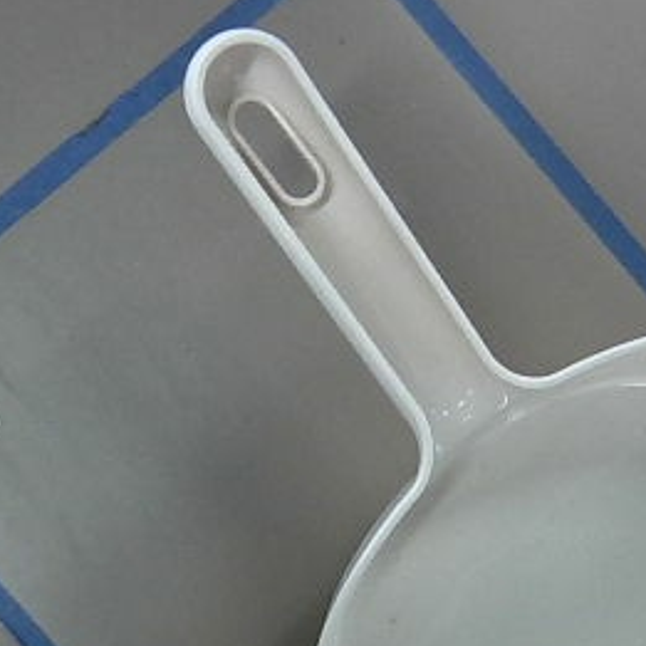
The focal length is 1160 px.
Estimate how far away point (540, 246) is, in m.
0.40
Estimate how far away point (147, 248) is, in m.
0.39
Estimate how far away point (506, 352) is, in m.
0.40
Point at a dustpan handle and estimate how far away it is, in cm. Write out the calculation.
Position in the image: (387, 327)
Edges: (210, 40), (469, 429)
Span in the image = √((469 - 210)² + (429 - 40)²) = 467 px
Real span ≈ 13.5 cm
Distance = focal length · real span / span in the image = 1160 · 13.5 / 467 = 33.5 cm
